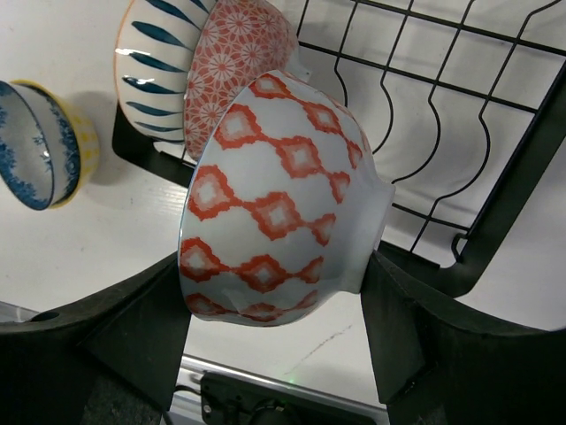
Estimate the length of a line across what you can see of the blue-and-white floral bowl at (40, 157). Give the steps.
True span ~ 11.1 cm
Edge pixels: (40, 92), (40, 210)
Apparent span = 210 - 92 = 118 px
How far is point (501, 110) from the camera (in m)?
0.243
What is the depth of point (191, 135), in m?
0.202
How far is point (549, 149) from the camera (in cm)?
20.2
